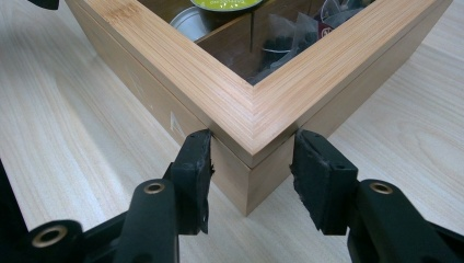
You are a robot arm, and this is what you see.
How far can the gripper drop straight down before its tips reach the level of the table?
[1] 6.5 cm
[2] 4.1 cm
1
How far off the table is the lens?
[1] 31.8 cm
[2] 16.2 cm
2
